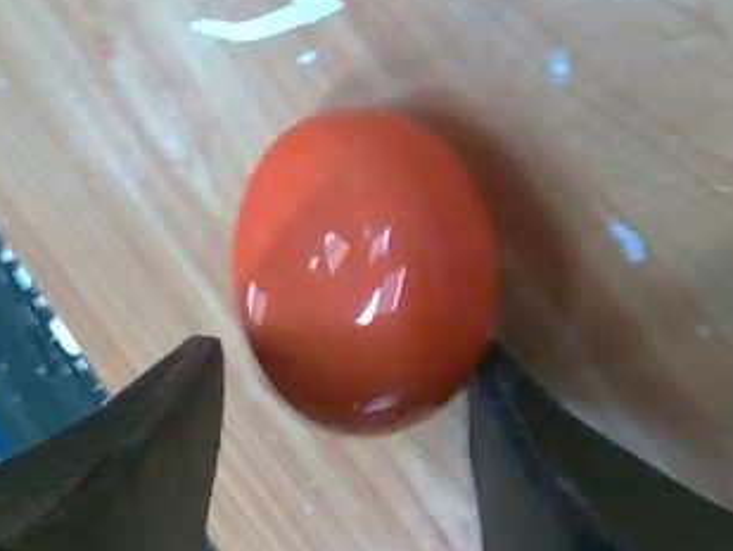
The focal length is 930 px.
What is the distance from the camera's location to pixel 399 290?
0.123 metres

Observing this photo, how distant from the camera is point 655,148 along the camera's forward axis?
0.122m

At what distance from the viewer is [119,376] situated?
22.1 cm

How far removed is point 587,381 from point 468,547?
0.153ft

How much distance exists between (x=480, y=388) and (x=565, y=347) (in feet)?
0.052

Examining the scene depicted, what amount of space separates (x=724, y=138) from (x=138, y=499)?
8.3 cm

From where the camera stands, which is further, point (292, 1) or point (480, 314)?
point (292, 1)

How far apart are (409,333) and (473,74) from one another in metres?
0.040

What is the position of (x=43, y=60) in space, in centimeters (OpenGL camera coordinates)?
(-6.9, 4.6, -19.7)

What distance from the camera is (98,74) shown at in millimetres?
187

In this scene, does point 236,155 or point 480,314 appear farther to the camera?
point 236,155

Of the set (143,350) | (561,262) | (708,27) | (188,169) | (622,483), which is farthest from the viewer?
(143,350)

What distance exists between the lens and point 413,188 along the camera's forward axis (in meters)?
0.124

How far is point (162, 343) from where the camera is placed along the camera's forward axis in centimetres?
20.6

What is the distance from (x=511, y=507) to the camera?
0.107 m

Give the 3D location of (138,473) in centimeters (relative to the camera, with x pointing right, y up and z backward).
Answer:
(-2.4, -2.1, -9.8)

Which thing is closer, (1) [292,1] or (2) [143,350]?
(1) [292,1]

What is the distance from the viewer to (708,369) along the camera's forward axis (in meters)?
0.128

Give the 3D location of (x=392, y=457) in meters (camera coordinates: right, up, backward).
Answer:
(0.005, -0.034, -0.174)

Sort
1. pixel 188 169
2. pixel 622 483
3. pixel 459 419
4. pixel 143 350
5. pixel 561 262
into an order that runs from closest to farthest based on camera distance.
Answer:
1. pixel 622 483
2. pixel 561 262
3. pixel 459 419
4. pixel 188 169
5. pixel 143 350

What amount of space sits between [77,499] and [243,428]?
0.376 feet

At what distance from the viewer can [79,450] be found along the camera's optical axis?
3.91 inches

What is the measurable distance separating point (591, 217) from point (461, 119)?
0.97 inches
